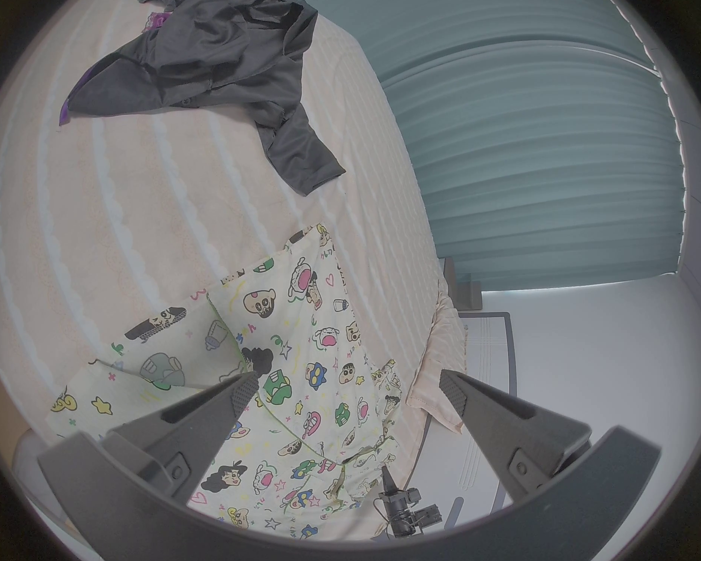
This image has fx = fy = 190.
Q1. Please tell me the depth of point <422, 425> as seen from the camera. I need it in cm. Reply in plain English.
A1. 76.7cm from the camera.

Q2. So how far away from us is point <262, 176> in this picture? I need it in cm. Reply in plain English.
A2. 25.2cm or so.

Q3. Between point <250, 237> and point <228, 328>, what's the distance? I need it in cm. Reply in plain English.
A3. About 11.9cm, straight-line.

Q4. quick q: point <228, 328> under 30cm from the cam?
A4. Yes

